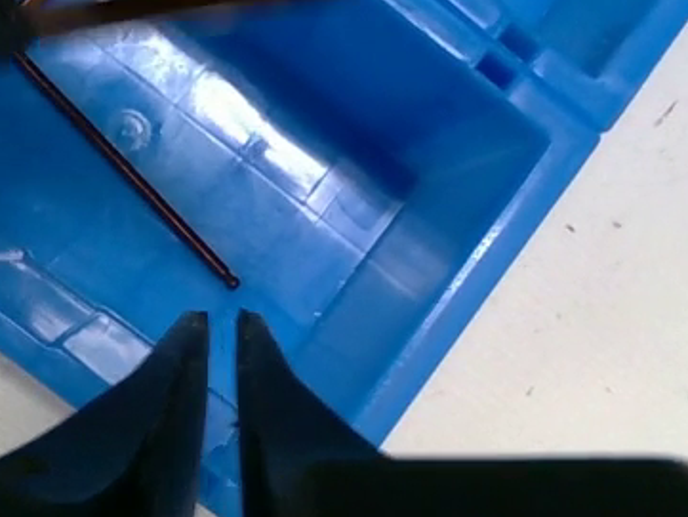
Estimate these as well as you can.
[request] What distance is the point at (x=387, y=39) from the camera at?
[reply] The point at (x=387, y=39) appears at a camera distance of 22.8 centimetres.
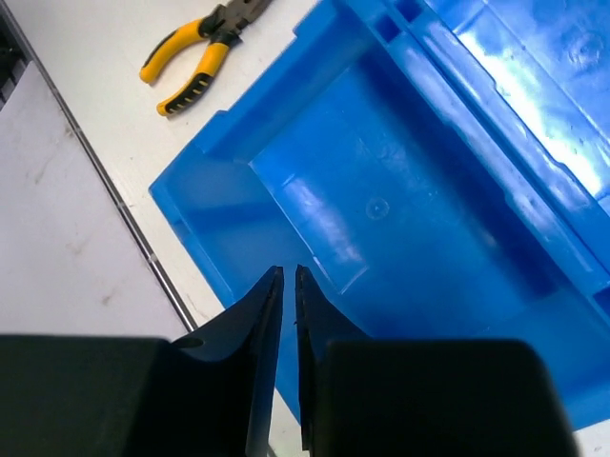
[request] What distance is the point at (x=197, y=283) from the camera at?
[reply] The point at (x=197, y=283) appears at a camera distance of 34.8 centimetres.
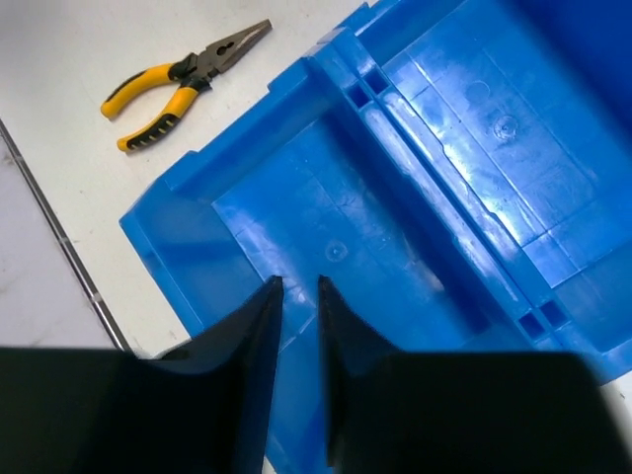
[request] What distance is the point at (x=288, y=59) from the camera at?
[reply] The point at (x=288, y=59) appears at a camera distance of 31.1 centimetres.
